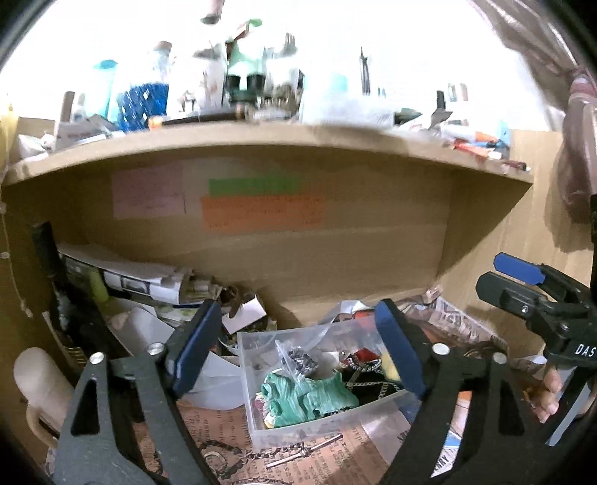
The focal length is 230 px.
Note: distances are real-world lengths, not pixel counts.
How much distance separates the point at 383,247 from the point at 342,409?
0.321 meters

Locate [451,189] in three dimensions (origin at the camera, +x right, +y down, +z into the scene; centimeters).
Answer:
(35.1, -11.9, 43.4)

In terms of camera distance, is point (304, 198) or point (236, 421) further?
point (304, 198)

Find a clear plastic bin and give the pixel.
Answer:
(256,425)

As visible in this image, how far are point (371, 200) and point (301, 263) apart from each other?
0.573 feet

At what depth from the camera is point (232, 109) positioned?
5.08 inches

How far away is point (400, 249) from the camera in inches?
18.00

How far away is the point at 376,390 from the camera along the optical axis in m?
0.238

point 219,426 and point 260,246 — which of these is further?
point 260,246

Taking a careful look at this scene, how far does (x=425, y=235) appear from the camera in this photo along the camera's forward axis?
46.0cm

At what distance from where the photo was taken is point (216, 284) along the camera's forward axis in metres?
0.396

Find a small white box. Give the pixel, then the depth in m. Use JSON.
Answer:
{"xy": [246, 316], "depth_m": 0.348}

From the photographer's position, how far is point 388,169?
1.291 ft

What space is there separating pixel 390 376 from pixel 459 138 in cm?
32.7

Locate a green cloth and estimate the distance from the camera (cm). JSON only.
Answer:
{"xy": [306, 395], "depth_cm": 21.7}

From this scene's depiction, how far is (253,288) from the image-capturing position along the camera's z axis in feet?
1.362

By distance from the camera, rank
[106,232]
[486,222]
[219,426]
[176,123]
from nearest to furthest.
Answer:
[176,123] < [219,426] < [106,232] < [486,222]

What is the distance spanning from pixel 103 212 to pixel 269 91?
352mm

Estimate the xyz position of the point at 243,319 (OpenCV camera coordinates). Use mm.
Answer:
(-89, 127, 346)

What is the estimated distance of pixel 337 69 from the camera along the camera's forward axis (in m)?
0.284
